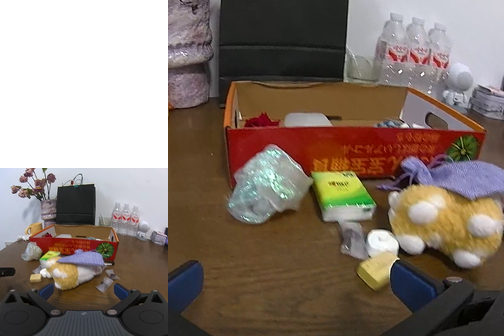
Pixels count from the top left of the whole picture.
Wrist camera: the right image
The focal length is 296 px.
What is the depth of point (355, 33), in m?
0.638
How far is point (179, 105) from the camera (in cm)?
57.4
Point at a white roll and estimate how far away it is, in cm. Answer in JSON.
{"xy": [382, 241], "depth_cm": 23.9}
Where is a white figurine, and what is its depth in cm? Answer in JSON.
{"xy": [458, 82], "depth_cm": 65.3}
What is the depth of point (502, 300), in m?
0.070
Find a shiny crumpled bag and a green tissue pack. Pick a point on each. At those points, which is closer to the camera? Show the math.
Shiny crumpled bag: pixel (265, 186), depth ≈ 24.4 cm
Green tissue pack: pixel (342, 194), depth ≈ 28.1 cm
Depths: 24.4 < 28.1
Closer: shiny crumpled bag
